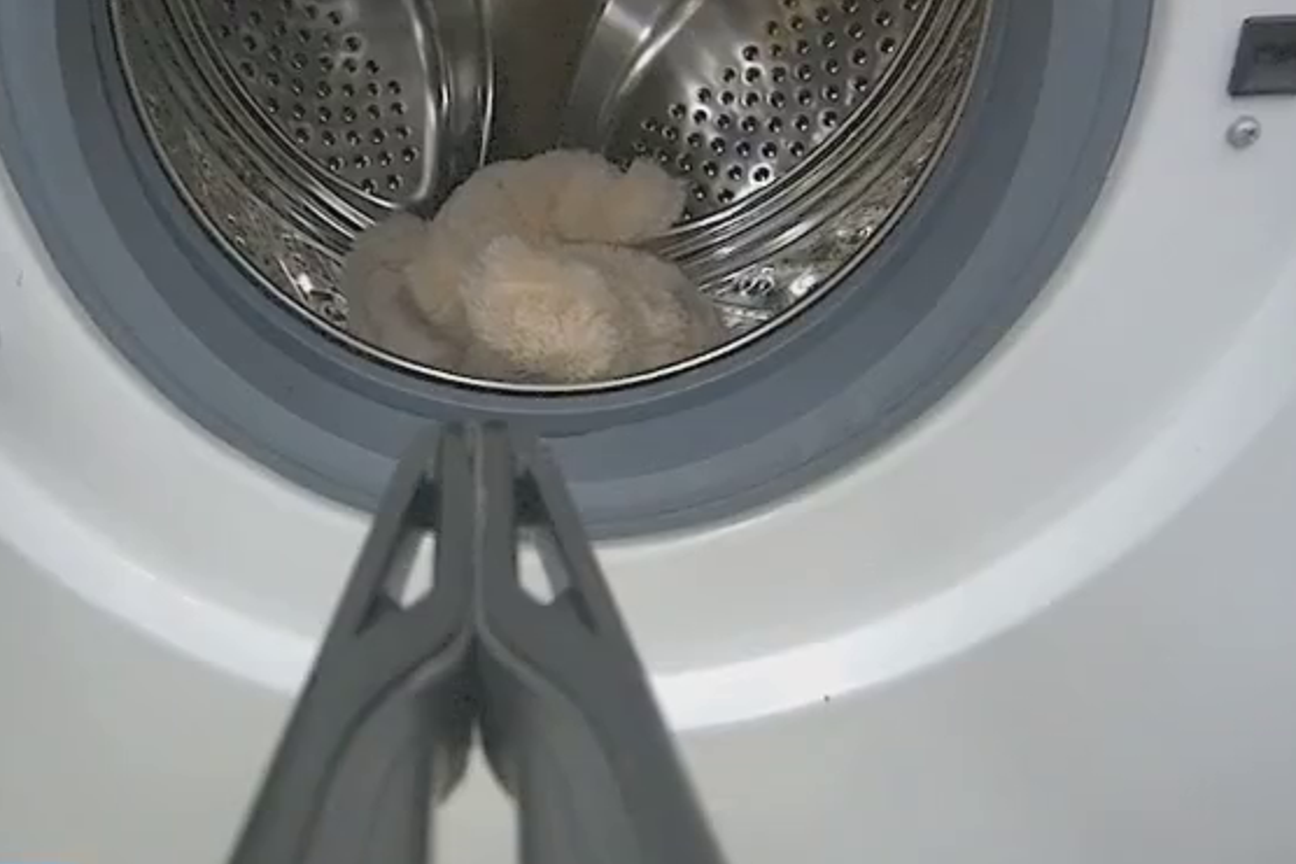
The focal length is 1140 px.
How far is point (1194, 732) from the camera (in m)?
0.421
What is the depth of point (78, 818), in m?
0.497
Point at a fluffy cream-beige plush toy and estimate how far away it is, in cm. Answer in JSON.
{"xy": [513, 287], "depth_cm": 49.1}
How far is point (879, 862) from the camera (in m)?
0.473
